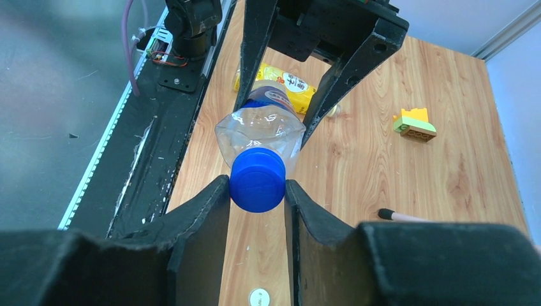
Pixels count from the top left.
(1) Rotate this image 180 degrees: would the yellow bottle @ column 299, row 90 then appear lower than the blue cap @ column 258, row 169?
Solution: Yes.
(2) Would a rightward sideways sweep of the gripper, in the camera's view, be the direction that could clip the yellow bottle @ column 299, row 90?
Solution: Yes.
